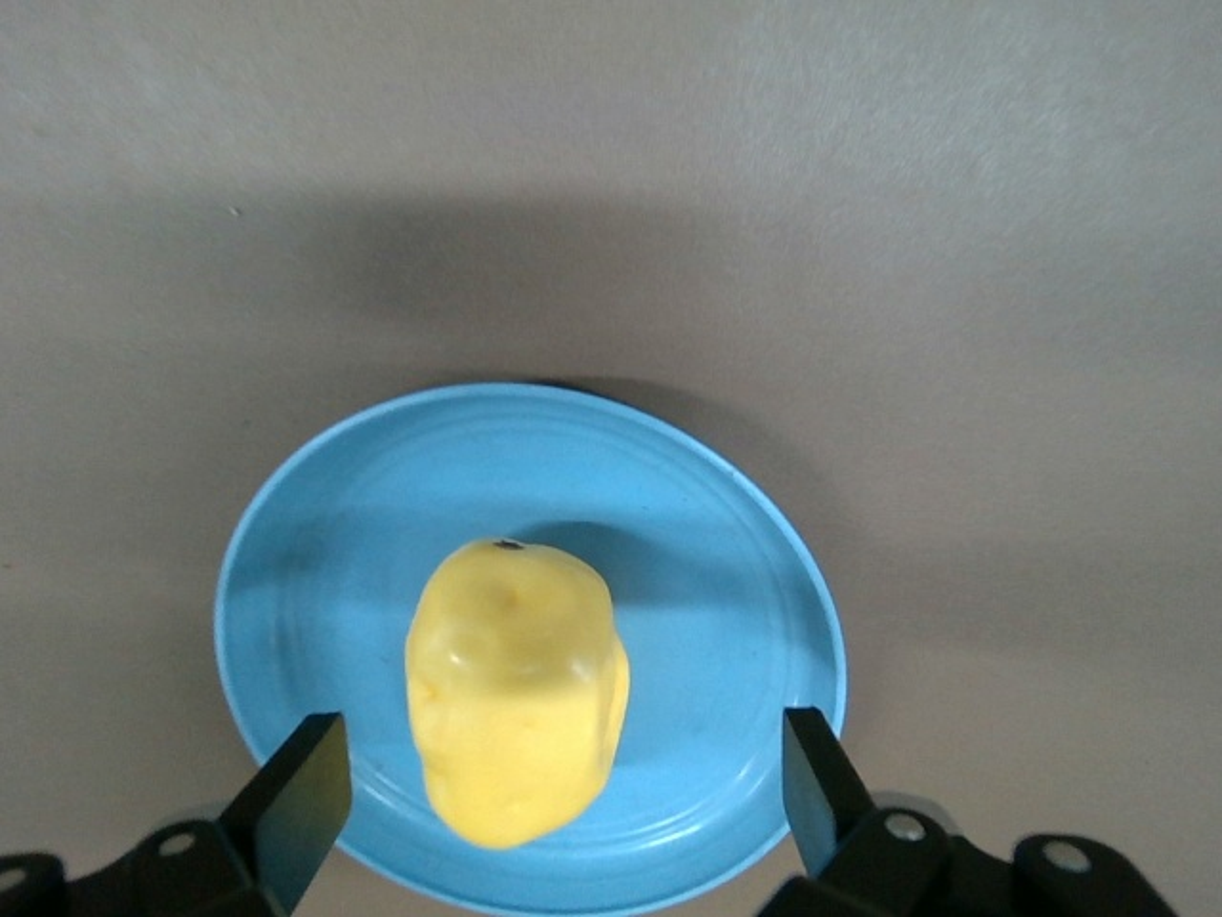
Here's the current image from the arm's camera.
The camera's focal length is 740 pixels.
The potato near (516, 688) is approximately 2.5 inches in width.
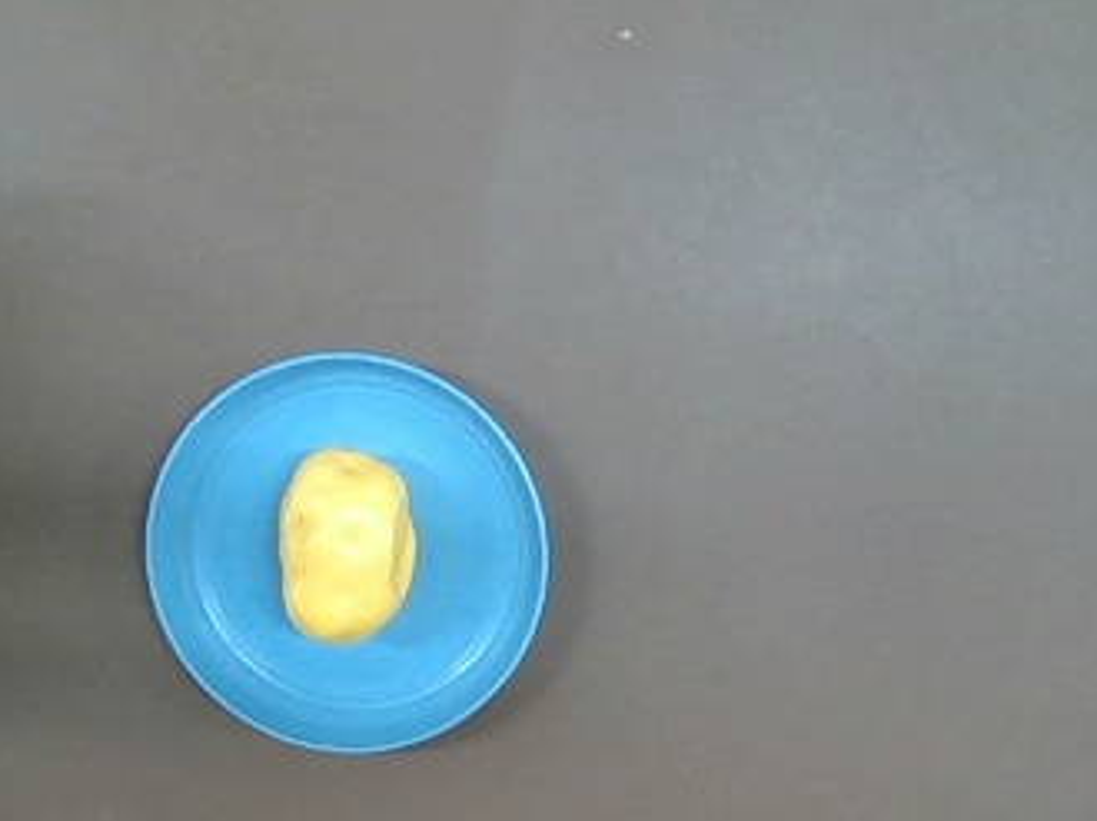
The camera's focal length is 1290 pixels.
The yellow-orange potato near (347, 546) is approximately 2.5 inches in width.
